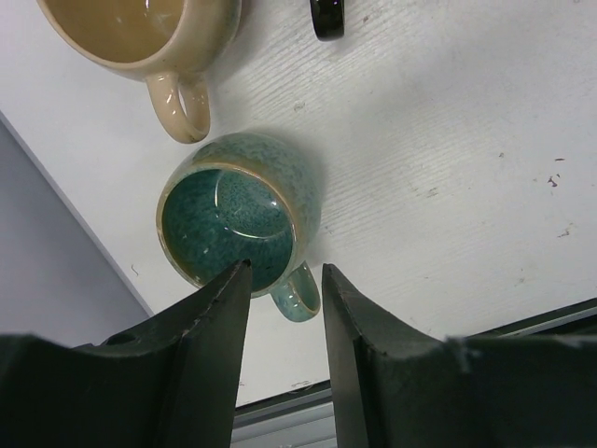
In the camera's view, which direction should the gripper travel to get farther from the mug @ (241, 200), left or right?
Right.
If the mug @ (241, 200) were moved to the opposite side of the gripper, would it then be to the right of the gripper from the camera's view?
Yes.
